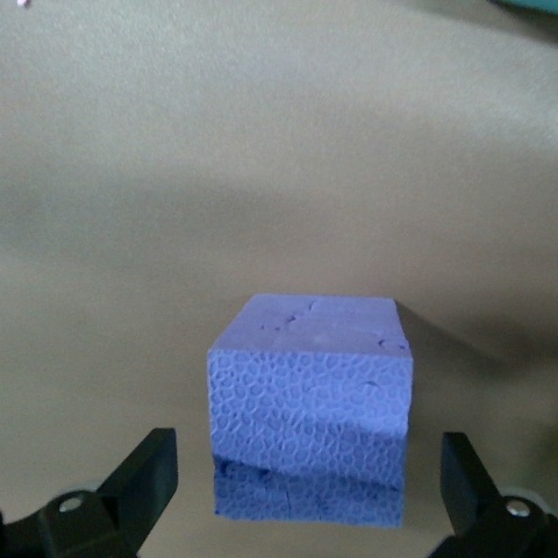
narrower than 80 mm, the purple block near 309,372?
yes
